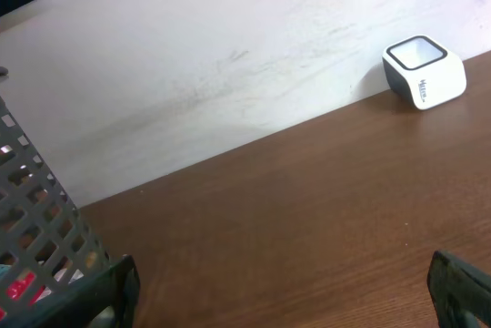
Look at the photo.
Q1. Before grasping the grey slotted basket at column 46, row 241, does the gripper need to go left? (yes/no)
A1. Yes.

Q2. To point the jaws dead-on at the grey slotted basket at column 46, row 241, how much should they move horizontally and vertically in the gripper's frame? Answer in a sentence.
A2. The alignment correction needed for the grey slotted basket at column 46, row 241 in the gripper's own frame is 23.9cm to the left and 12.6cm down.

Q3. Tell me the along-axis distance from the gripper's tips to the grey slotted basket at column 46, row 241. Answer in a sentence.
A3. Along the tool axis, the grey slotted basket at column 46, row 241 sits beyond the tool tip by 15.7cm.

